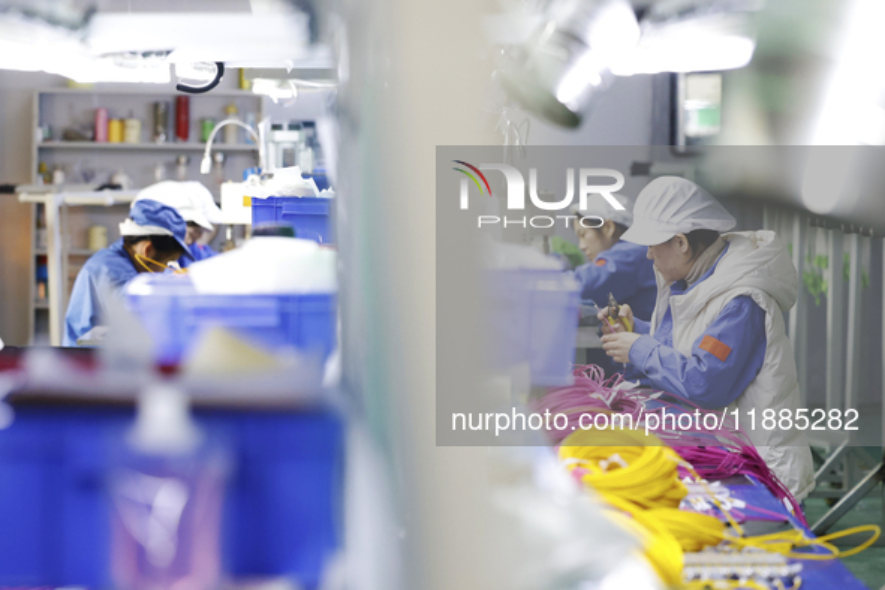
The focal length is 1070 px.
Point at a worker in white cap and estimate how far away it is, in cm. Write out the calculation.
Position in the image: (718, 318)
Opposite edges: (658, 180), (798, 497)
Apparent size = sqrt((798 - 658)**2 + (497 - 180)**2) = 347 px
Physical size ~ 88.5 cm
Distance = focal length * physical size / apparent size = 1070 * 88.5 / 347 = 272.9 cm
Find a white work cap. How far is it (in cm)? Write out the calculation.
Position in the image: (674, 211)
Opposite edges: (634, 217), (722, 207)
Apparent size = sqrt((722 - 634)**2 + (217 - 207)**2) = 89 px
Physical size ~ 22.9 cm
Distance = focal length * physical size / apparent size = 1070 * 22.9 / 89 = 275.3 cm
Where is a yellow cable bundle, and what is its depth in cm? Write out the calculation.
Position in the image: (643, 493)
Opposite edges: (587, 432), (692, 550)
Apparent size = sqrt((692 - 587)**2 + (550 - 432)**2) = 158 px
Physical size ~ 27.6 cm
Distance = focal length * physical size / apparent size = 1070 * 27.6 / 158 = 186.9 cm
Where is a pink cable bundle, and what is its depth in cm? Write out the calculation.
Position in the image: (688, 443)
Opposite edges: (550, 390), (798, 503)
Apparent size = sqrt((798 - 550)**2 + (503 - 390)**2) = 273 px
Physical size ~ 59.0 cm
Distance = focal length * physical size / apparent size = 1070 * 59.0 / 273 = 231.2 cm
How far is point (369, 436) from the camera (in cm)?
117.6
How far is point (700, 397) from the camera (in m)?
2.704
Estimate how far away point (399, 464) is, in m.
1.172
